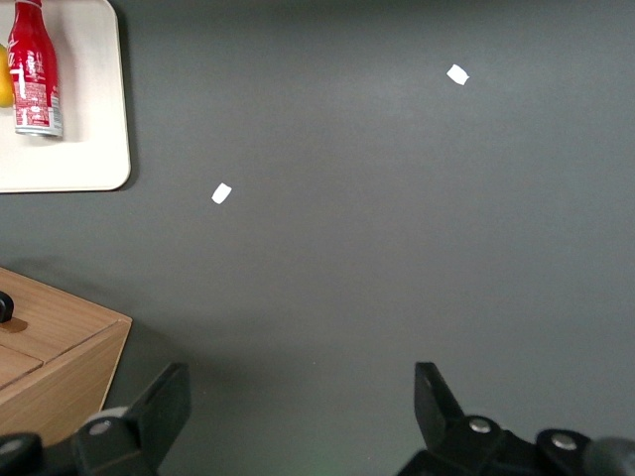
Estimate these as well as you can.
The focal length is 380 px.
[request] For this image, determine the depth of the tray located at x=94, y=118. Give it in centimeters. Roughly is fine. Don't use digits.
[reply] fifty-five centimetres
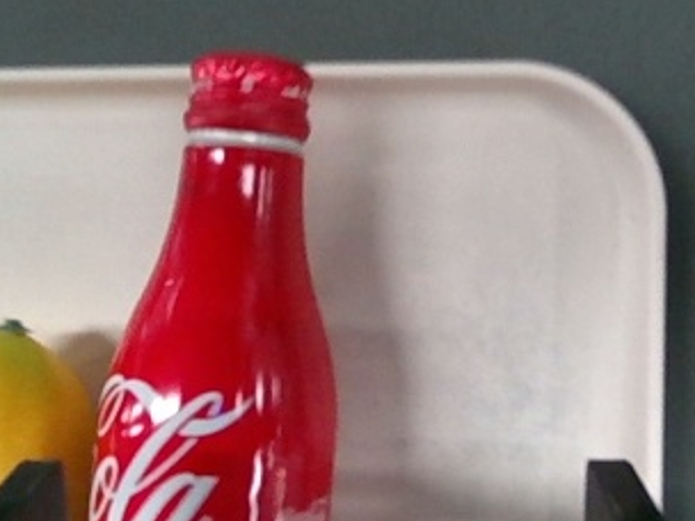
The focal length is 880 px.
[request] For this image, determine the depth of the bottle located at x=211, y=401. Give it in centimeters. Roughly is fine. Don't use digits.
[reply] eighteen centimetres
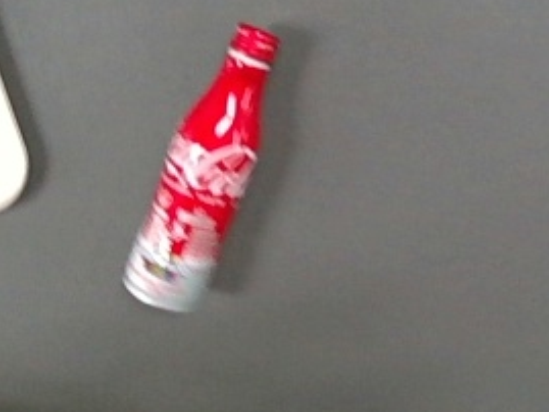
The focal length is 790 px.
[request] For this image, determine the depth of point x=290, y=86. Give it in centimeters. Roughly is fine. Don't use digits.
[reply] fifty-two centimetres
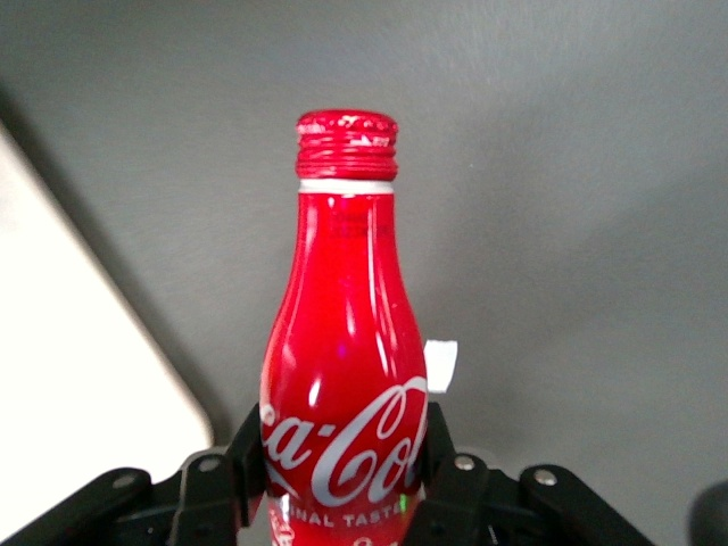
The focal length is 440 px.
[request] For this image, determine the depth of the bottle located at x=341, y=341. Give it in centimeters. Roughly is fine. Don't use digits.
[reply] eleven centimetres
